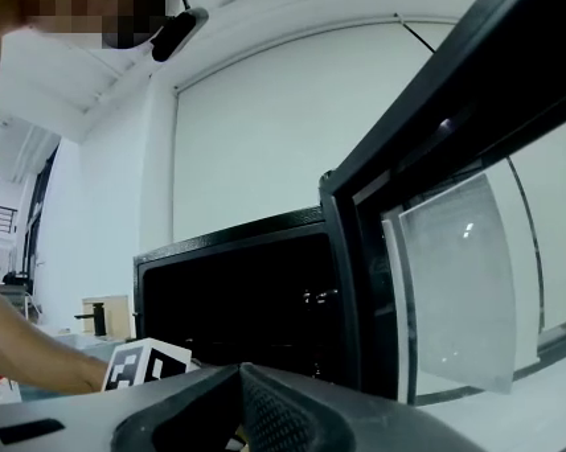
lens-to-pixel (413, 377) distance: 114 mm
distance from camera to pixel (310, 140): 997 mm
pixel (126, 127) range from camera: 1187 mm
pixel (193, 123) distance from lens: 1265 mm
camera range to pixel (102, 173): 1136 mm
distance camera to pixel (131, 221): 891 mm
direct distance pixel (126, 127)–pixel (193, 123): 546 mm
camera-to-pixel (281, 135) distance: 1048 mm
